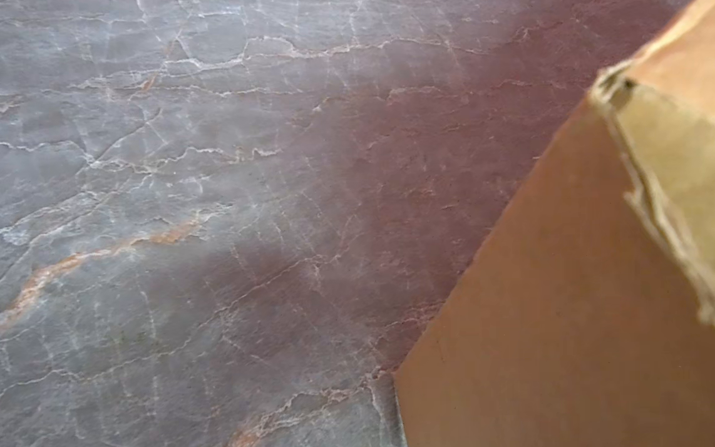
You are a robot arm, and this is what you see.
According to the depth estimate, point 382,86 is 0.282 m from the camera.
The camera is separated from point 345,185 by 0.244 m.
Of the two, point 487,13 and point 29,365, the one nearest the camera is point 29,365.
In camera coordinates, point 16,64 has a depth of 0.235 m.
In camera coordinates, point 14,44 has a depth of 0.241 m.
